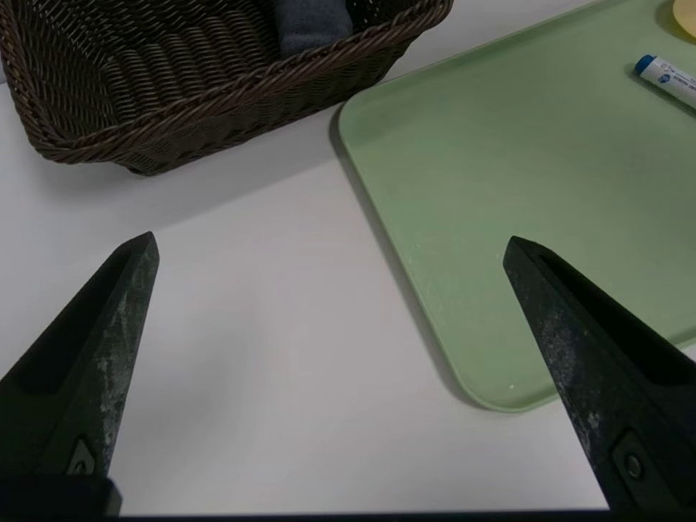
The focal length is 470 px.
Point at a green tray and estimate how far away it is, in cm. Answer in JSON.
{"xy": [519, 142], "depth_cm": 36.5}
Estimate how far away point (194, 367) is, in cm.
33.9
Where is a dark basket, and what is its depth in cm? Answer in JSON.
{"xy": [151, 80], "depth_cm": 41.3}
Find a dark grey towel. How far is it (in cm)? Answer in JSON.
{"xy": [313, 20], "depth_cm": 35.3}
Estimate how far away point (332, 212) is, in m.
0.366
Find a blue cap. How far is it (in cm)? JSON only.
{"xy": [648, 59], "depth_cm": 35.8}
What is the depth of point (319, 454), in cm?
31.0
